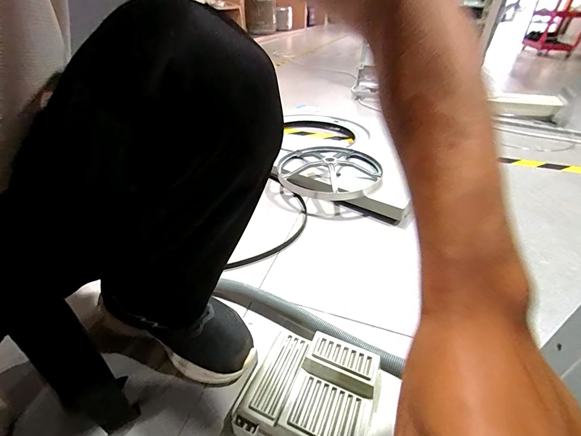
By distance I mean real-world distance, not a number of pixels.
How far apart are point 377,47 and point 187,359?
0.410 metres

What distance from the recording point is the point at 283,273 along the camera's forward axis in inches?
29.99

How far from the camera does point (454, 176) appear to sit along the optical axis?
159 millimetres

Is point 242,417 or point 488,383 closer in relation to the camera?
point 488,383

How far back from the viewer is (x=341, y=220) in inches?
27.74

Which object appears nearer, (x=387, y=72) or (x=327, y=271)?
(x=387, y=72)

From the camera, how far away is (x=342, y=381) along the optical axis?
35.4 centimetres

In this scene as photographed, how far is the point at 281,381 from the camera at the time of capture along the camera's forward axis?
1.203ft

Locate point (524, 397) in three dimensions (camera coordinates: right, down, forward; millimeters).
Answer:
(90, 69, 115)

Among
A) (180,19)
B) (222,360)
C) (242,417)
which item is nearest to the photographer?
(180,19)

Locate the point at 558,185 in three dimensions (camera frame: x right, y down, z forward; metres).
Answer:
(0.792, -0.096, 0.877)

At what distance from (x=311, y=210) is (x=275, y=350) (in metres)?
0.397

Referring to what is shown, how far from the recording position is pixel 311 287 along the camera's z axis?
0.764 m

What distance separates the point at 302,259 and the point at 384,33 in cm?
60.9

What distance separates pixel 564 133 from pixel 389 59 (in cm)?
138.8

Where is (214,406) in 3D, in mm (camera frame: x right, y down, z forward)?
(-98, 241, 380)

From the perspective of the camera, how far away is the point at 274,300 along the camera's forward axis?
48.2 centimetres

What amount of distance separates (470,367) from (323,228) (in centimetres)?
59.3

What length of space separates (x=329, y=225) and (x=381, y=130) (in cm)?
74.1

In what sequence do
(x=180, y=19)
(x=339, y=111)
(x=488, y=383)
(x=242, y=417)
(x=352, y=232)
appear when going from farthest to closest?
(x=339, y=111), (x=352, y=232), (x=242, y=417), (x=180, y=19), (x=488, y=383)

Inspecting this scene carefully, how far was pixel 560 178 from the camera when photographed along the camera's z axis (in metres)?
0.896

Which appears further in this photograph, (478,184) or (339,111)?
(339,111)

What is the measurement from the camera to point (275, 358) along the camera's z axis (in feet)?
1.289
